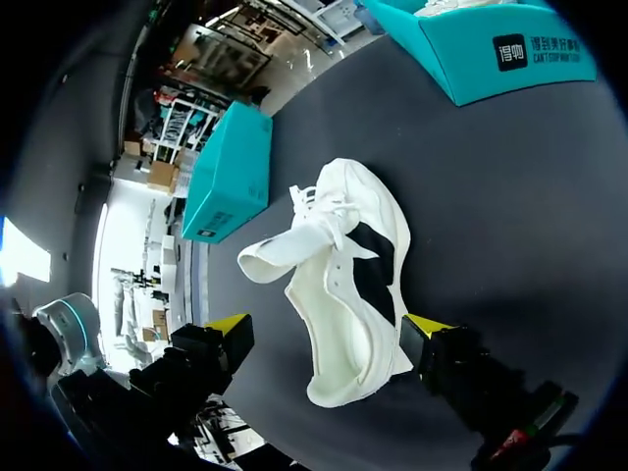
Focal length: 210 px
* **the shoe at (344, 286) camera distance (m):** 0.17
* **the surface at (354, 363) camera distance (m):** 0.17
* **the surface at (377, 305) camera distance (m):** 0.17
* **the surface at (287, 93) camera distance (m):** 2.26
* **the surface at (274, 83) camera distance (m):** 2.67
